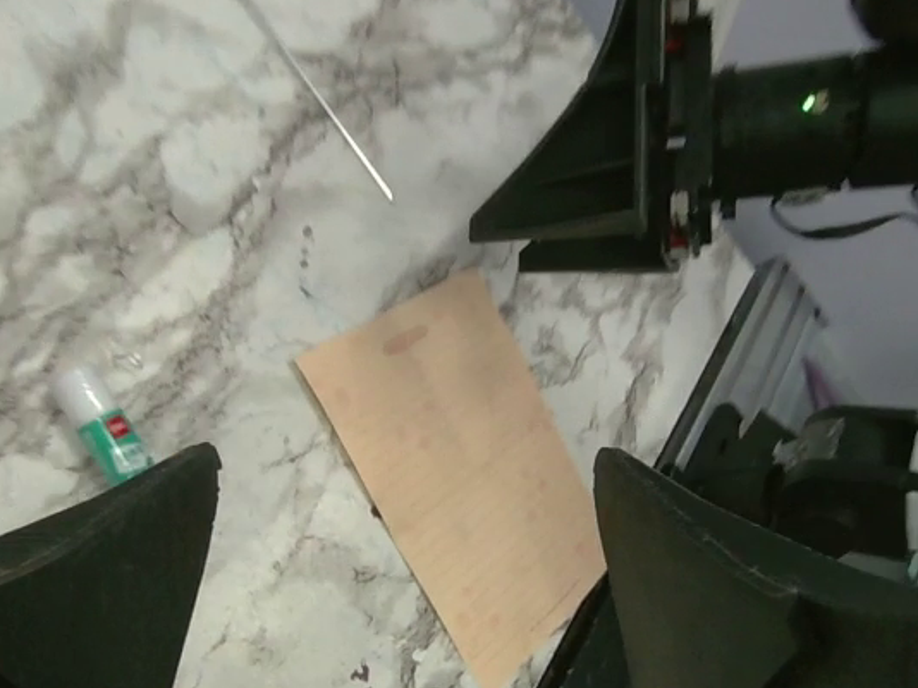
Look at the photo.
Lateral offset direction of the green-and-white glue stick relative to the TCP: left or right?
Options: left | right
left
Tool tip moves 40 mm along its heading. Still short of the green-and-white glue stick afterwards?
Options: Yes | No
Yes
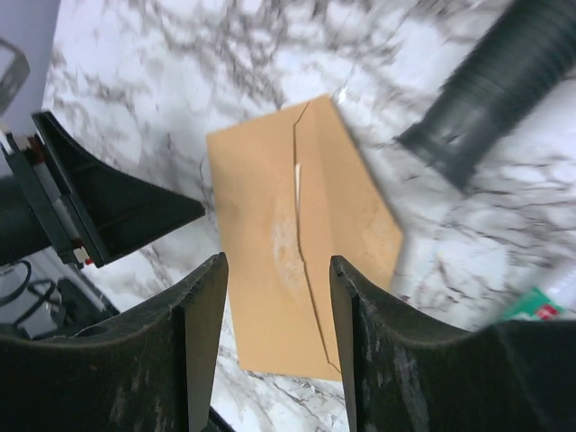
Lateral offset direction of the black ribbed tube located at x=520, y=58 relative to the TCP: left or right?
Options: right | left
right
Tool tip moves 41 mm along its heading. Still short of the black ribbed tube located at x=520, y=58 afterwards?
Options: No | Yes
Yes
